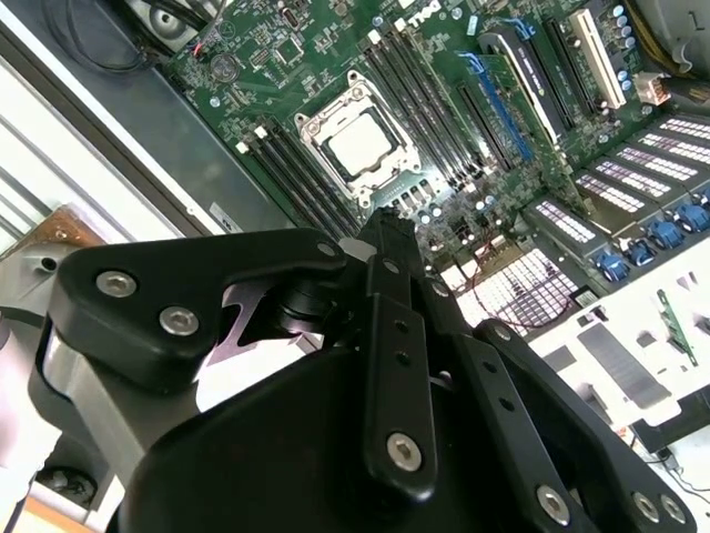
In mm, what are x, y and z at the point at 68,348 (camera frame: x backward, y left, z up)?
(-73, 48, -14)

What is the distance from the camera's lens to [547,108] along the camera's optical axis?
30.0 centimetres

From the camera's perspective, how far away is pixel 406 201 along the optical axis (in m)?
0.402

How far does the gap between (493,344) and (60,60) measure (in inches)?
9.29

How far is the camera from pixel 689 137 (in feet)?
1.082

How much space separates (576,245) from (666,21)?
17.0cm

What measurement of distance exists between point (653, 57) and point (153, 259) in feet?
1.284

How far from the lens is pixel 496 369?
95mm

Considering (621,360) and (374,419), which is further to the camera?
(621,360)

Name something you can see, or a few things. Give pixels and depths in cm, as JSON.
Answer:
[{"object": "green circuit board", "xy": [323, 46], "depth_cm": 34.4}]

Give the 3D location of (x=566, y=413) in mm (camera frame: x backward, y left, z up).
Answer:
(-97, -47, -33)

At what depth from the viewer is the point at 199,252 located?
91mm

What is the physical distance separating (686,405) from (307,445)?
1594 millimetres

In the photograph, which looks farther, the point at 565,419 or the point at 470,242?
the point at 470,242

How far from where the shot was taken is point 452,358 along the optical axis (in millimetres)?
99

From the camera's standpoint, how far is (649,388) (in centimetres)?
37.6

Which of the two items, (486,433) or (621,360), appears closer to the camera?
(486,433)

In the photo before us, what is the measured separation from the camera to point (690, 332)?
0.499m
